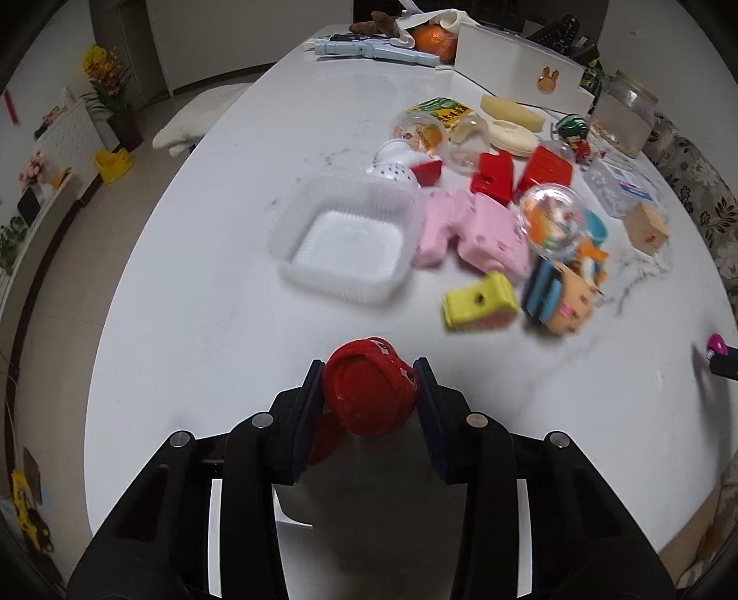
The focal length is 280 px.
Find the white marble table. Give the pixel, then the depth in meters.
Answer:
(207, 323), 0.140 meters

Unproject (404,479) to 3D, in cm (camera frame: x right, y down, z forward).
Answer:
(1.5, 8.0, 10.8)

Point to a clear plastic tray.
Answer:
[350,244]

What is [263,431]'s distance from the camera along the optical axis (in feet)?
0.228

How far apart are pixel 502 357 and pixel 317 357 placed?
95 millimetres

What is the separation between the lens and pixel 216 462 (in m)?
0.061

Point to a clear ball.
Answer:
(551,219)

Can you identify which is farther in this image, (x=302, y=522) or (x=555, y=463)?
(x=302, y=522)

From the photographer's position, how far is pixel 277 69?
0.366 metres

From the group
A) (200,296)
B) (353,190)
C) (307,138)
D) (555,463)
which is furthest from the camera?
(307,138)

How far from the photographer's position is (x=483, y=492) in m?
0.048

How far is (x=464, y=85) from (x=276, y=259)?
408 millimetres

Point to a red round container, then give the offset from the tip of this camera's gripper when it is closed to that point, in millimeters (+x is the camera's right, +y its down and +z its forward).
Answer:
(369, 401), offset (-1, 2, -31)

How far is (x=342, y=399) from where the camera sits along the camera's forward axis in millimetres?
101

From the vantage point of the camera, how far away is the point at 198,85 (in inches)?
89.67

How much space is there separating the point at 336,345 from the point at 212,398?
0.070m

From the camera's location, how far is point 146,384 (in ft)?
0.395

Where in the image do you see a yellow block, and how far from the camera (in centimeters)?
[479,304], 12.5 centimeters

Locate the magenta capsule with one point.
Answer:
(713, 344)

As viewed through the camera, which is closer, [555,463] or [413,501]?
[555,463]

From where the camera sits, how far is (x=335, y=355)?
103 millimetres

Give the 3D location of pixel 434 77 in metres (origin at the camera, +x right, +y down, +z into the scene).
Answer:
(0.100, -0.354, 0.342)

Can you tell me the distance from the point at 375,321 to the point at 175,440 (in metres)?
0.107
